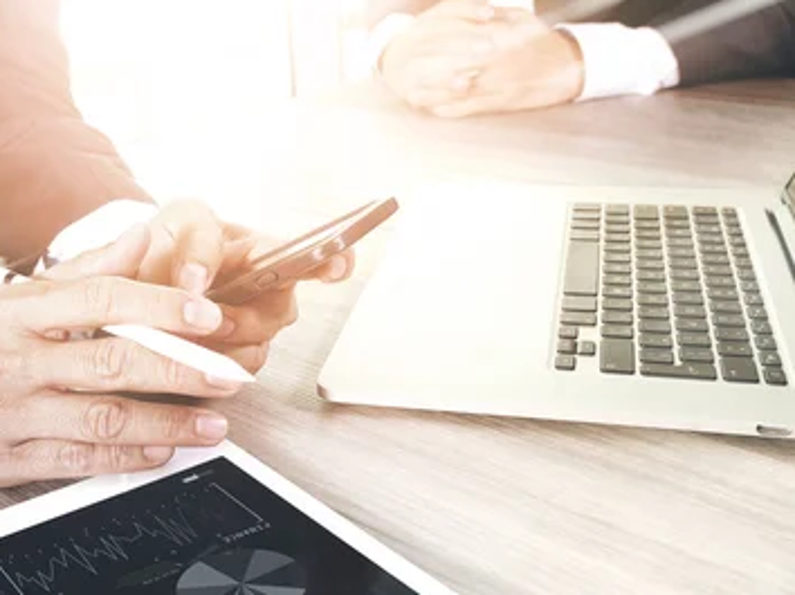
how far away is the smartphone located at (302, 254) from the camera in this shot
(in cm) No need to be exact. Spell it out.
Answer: Sixty-seven centimetres.
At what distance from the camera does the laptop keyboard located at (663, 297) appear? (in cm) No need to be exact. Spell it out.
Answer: Seventy-one centimetres.
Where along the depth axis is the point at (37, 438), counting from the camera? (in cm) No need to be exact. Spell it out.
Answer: Sixty-five centimetres.
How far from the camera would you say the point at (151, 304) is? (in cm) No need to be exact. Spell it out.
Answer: Sixty-three centimetres.
